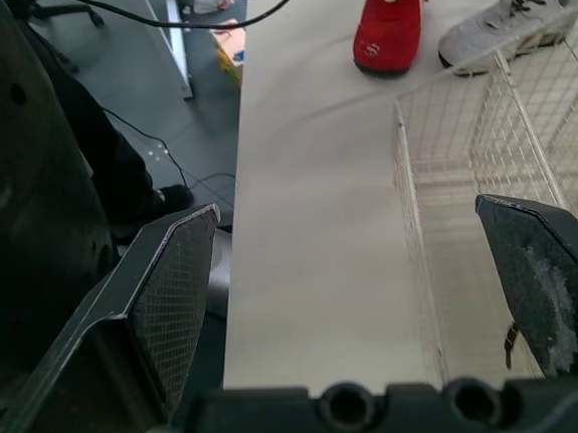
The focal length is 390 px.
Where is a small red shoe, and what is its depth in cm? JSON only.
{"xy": [387, 37], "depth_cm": 43.0}
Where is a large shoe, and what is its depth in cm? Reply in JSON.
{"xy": [524, 10], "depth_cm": 40.5}
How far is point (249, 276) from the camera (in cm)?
33.9
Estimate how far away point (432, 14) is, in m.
0.498
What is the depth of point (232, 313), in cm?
32.3
